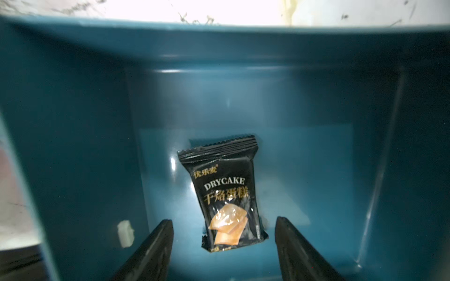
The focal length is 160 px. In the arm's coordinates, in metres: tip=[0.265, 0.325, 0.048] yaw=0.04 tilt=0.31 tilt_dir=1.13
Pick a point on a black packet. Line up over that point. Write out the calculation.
Black packet: at (218, 164)
Spot straight below the gripper: (220, 210)
Gap right in the image ≈ -0.001 m
Gap up in the image ≈ 0.031 m
Image right, in the arm's axes = (cos(yaw), sin(yaw)) = (cos(0.04), sin(0.04)) = (0.999, 0.040)
Image up, in the arm's axes = (-sin(yaw), cos(yaw)) = (-0.040, 0.999)
Move = gap right · image right + gap up · image up = -0.001 · (0.999, 0.040) + 0.031 · (-0.040, 0.999) = (-0.002, 0.031) m
Target = tip + move = (0.265, 0.325) + (-0.002, 0.031) = (0.263, 0.356) m
Length of the move = √((-0.002)² + 0.031²) = 0.031 m
Already lined up (within 0.02 m)? 0.031 ≥ 0.02, so no
